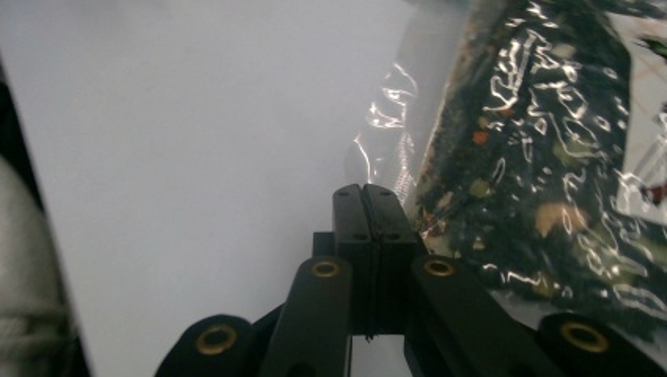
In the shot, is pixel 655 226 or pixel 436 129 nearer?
pixel 655 226

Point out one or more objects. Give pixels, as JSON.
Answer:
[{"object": "clear bag", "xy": [543, 157]}]

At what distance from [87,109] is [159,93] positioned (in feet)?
0.114

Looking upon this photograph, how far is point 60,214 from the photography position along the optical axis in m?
0.137

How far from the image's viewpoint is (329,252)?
0.281ft

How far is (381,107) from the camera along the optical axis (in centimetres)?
15.9

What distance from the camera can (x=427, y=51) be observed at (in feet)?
0.581

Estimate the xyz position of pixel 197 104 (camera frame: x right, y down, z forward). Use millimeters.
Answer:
(-65, -41, 163)

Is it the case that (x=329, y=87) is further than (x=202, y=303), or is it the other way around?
(x=329, y=87)

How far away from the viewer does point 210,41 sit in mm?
186

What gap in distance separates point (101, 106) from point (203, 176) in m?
0.072

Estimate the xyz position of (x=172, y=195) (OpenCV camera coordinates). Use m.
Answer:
(-0.065, 0.002, 0.139)

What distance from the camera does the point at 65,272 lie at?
12.5cm

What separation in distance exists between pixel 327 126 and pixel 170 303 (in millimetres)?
94

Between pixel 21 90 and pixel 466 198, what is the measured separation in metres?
0.217

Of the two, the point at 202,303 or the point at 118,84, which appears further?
the point at 118,84

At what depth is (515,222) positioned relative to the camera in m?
0.105

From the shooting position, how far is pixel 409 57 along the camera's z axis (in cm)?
17.5
